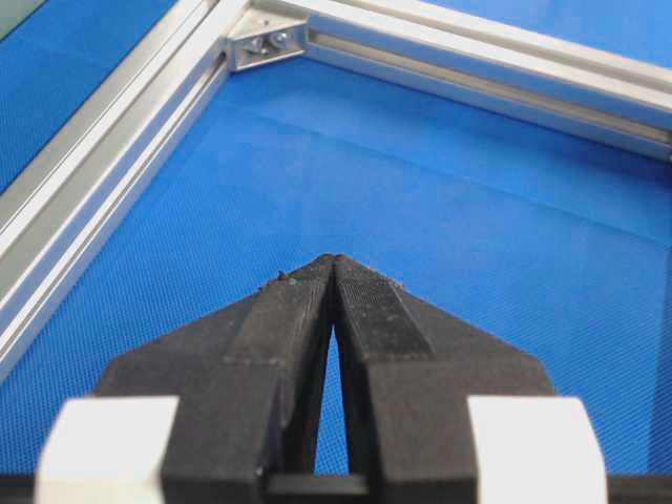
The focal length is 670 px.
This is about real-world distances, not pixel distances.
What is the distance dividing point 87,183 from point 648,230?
23.0cm

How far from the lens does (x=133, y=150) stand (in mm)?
274

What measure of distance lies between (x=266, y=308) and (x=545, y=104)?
0.250 metres

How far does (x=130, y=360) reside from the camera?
0.256 feet

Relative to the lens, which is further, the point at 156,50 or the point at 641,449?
the point at 156,50

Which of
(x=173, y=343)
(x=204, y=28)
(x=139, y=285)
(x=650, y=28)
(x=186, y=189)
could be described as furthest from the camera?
(x=650, y=28)

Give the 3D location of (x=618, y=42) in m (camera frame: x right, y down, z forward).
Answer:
(0.161, -0.112, 0.363)

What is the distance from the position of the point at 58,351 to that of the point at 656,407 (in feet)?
0.689

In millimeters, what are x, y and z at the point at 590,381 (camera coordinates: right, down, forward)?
(95, 48, 237)

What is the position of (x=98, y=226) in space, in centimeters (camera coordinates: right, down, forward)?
(-8.8, -0.8, 25.9)

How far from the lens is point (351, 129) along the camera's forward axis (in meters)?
0.309

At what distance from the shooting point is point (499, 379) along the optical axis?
73 mm

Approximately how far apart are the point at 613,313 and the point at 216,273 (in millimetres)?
152

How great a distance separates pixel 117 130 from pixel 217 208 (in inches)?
2.08

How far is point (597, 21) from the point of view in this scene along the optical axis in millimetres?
375

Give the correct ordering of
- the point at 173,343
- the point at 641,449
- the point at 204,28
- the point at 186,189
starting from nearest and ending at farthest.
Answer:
the point at 173,343 < the point at 641,449 < the point at 186,189 < the point at 204,28

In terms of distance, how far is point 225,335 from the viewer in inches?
3.53

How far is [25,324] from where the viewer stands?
0.232 m

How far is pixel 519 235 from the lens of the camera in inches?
10.84

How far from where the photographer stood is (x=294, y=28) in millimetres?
329

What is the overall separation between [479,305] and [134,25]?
0.229 metres

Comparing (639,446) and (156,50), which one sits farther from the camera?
(156,50)

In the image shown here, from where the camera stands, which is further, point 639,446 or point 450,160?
point 450,160
